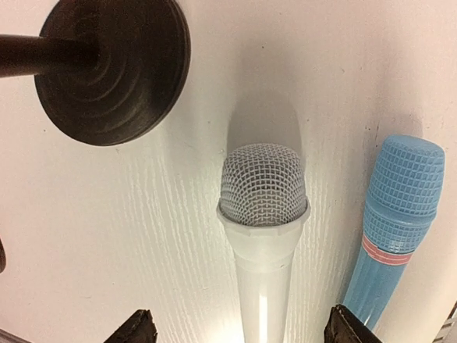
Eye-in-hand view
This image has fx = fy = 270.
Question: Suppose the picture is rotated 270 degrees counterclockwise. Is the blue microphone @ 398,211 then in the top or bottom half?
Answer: bottom

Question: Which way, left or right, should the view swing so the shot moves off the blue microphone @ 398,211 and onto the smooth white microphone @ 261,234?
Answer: left

